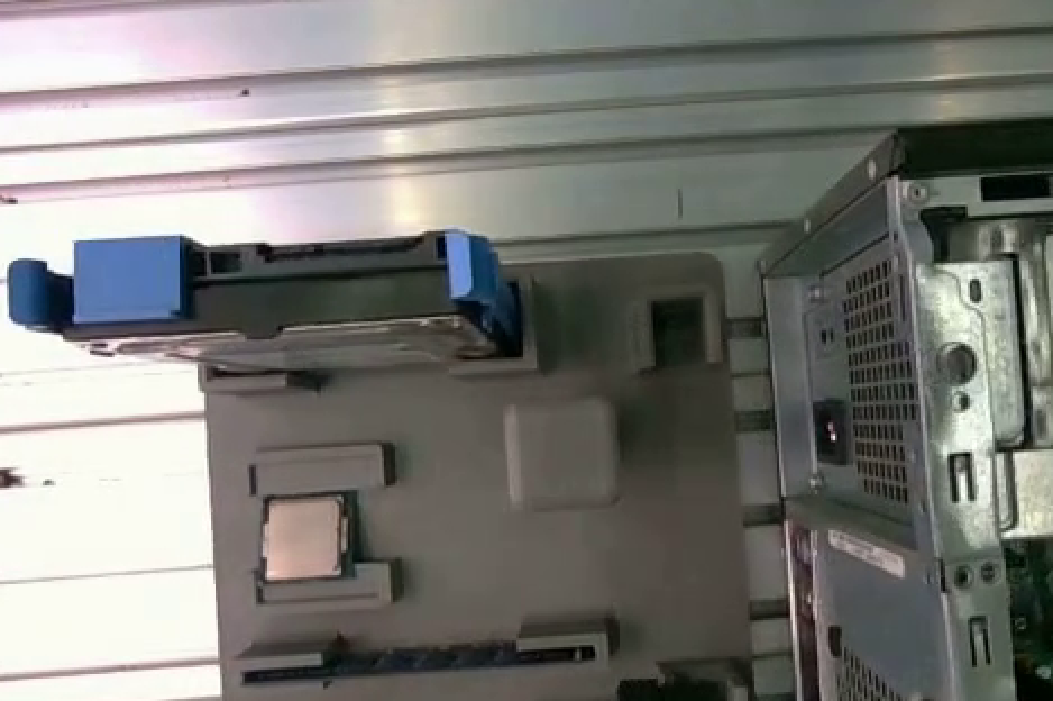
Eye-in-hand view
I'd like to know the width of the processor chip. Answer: 3.3 cm
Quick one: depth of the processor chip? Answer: 35.5 cm
